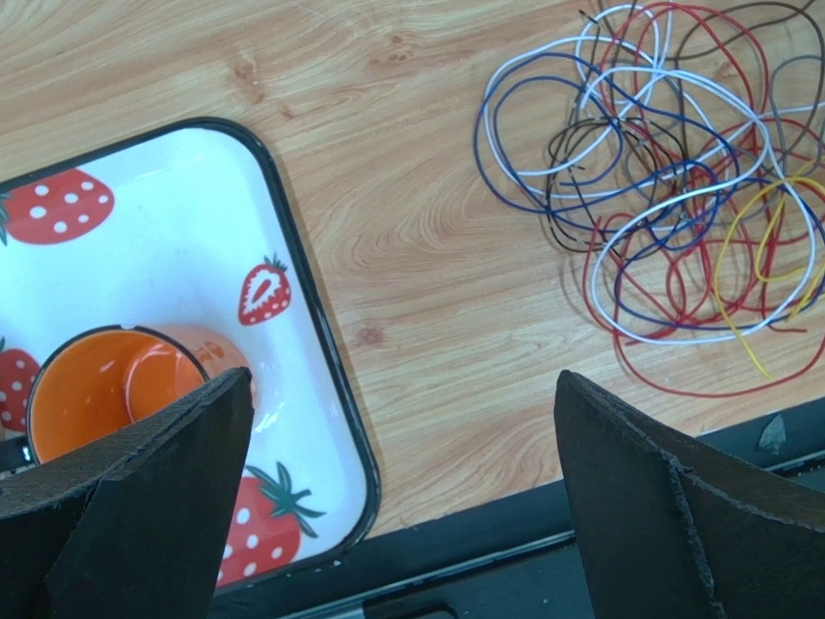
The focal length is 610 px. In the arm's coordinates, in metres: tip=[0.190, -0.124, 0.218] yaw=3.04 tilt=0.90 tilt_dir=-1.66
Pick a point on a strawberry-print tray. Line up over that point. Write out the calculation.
Strawberry-print tray: at (139, 236)
Going straight down, the gripper lands at: (411, 353)
Gap right in the picture ≈ -0.163 m
Gap up in the picture ≈ 0.067 m
Picture right, in the arm's axes = (cos(yaw), sin(yaw)) = (cos(3.04), sin(3.04)) = (-0.995, 0.101)
Picture up, in the arm's axes = (-sin(yaw), cos(yaw)) = (-0.101, -0.995)
Move = gap right * picture right + gap up * picture up = -0.163 * (-0.995, 0.101) + 0.067 * (-0.101, -0.995) = (0.155, -0.083) m
New position = tip + move = (0.190, -0.124) + (0.155, -0.083) = (0.345, -0.207) m
Length of the move = sqrt(0.155^2 + (-0.083)^2) = 0.176 m
Lined up to begin with (within 0.02 m)? 0.176 >= 0.02, so no
